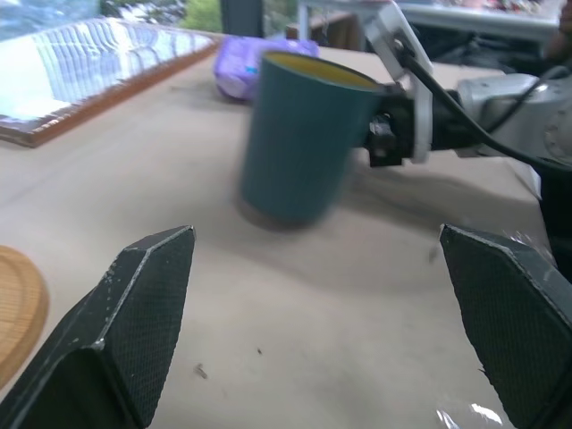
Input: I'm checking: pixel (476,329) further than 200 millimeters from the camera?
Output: no
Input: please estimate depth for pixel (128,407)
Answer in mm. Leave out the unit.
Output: 62
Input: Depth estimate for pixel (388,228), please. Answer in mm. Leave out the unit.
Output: 259
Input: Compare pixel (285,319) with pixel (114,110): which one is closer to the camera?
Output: pixel (285,319)
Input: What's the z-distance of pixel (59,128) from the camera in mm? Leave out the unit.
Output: 338
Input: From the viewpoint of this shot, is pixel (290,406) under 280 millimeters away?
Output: yes
